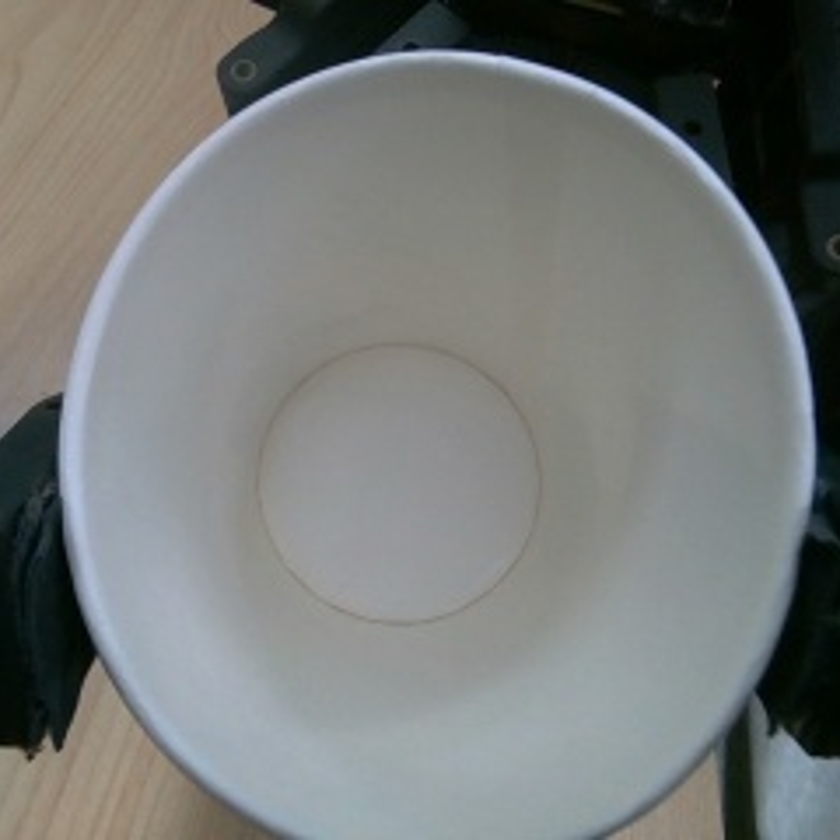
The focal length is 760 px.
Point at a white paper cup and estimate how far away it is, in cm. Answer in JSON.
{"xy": [439, 449], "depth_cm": 12.1}
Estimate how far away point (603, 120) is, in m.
0.08
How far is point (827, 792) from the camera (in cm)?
24.9
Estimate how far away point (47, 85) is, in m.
0.36
